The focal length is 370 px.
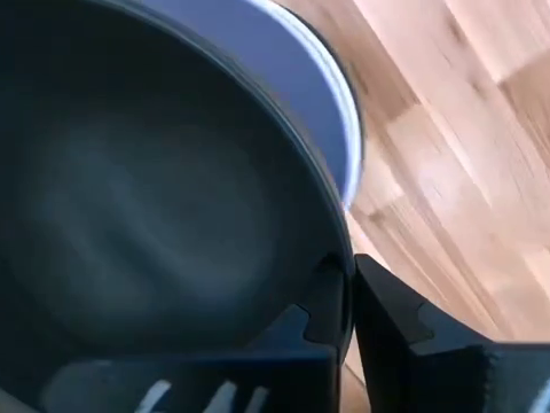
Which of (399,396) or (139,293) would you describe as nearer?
(399,396)

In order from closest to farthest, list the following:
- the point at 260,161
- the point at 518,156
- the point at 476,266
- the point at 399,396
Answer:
the point at 399,396
the point at 260,161
the point at 518,156
the point at 476,266

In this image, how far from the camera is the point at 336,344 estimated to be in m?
0.06

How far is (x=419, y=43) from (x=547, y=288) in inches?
7.96

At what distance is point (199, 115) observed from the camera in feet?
0.41

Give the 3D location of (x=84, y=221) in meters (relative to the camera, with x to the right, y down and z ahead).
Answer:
(-0.074, 0.006, 0.154)

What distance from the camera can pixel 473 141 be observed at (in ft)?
0.80

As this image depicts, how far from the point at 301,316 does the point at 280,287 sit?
0.07m

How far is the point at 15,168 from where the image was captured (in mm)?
144

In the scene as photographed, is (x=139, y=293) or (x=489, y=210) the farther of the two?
(x=489, y=210)

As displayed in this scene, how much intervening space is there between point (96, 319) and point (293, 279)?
0.09 m

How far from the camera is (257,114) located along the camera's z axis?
4.47 inches

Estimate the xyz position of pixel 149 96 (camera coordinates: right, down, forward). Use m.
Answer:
(-0.040, -0.035, 0.125)

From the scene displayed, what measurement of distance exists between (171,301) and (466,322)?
9.64 inches

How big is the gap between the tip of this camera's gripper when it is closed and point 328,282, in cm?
2.6

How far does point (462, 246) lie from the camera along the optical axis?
26.8cm

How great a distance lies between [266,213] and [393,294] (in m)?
0.07

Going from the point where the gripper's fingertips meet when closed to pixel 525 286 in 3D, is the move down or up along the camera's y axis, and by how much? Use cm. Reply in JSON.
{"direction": "down", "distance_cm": 4.2}

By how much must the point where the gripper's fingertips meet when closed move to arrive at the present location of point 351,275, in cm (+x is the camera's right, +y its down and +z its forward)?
(-0.4, -0.2, -1.7)

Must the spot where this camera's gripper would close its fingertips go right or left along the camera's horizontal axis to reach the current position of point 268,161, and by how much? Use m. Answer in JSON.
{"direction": "left", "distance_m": 0.024}

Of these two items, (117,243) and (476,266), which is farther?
(476,266)

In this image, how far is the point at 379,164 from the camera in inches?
10.64

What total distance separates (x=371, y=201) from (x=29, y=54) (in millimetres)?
224

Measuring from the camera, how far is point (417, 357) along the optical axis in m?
0.05

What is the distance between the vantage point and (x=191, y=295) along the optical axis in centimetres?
15.3

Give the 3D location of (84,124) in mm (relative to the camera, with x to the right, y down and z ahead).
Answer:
(-66, -28, 136)

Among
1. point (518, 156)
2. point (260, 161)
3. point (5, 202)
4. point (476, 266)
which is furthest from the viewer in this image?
point (476, 266)
